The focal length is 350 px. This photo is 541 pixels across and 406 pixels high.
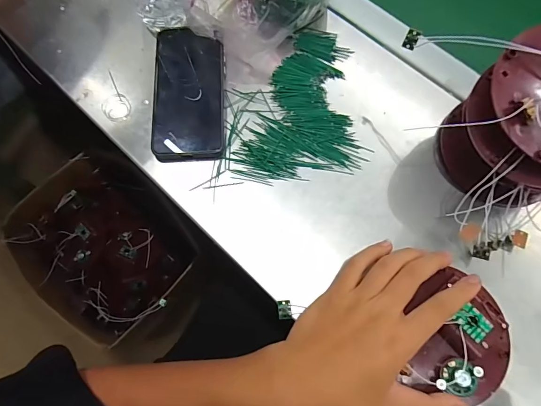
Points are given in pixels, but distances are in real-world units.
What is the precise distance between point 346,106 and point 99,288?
2.145ft

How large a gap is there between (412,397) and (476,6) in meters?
0.525

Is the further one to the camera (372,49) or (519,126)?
(372,49)

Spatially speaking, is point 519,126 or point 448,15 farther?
point 448,15

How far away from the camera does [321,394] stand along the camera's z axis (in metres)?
0.279

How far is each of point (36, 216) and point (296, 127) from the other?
2.089 feet

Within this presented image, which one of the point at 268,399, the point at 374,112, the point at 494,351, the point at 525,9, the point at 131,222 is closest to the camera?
the point at 268,399

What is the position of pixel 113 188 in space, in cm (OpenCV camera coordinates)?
(-35.5, -3.3, 77.8)

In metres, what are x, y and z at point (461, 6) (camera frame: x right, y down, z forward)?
(0.275, -0.284, 0.533)

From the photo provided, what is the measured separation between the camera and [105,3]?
44.3 cm

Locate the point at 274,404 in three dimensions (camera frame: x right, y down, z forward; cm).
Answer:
(0.2, 15.7, 27.7)

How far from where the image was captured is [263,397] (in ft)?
0.914

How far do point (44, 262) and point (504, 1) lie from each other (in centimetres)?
93.1

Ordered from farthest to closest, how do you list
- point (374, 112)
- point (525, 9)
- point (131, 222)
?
point (131, 222) → point (525, 9) → point (374, 112)

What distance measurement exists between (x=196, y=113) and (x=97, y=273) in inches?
20.90

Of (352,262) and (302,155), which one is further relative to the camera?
(302,155)

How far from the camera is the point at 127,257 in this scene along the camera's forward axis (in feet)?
2.414

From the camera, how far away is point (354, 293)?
313 millimetres

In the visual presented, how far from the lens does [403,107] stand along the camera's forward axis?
0.401 metres

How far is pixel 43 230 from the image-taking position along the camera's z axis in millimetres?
737

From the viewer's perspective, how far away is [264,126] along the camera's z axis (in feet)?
1.285

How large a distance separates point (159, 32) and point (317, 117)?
21.7 centimetres

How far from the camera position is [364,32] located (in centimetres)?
42.9
